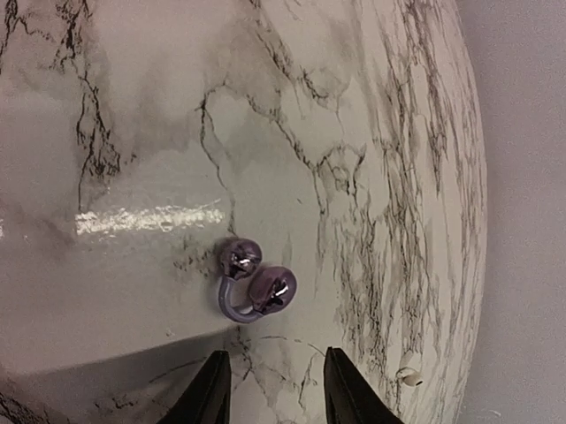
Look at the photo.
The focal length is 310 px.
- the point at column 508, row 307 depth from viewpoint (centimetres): 46
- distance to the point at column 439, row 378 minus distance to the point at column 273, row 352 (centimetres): 19
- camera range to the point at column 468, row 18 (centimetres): 46
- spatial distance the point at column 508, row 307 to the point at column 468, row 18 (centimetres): 59
